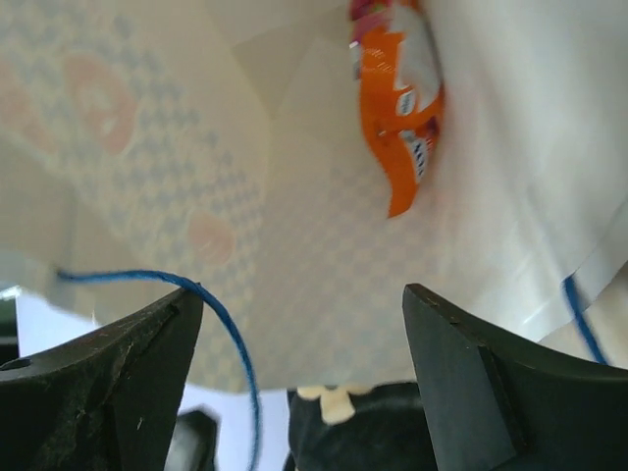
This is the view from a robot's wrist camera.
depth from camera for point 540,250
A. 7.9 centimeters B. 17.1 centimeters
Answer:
B
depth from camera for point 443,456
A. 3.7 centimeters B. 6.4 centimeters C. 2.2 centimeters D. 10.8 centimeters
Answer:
D
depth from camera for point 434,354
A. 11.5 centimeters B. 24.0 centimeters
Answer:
A
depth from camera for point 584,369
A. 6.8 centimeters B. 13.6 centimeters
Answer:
A
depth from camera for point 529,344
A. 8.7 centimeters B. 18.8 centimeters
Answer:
A
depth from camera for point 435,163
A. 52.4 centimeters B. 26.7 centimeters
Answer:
B
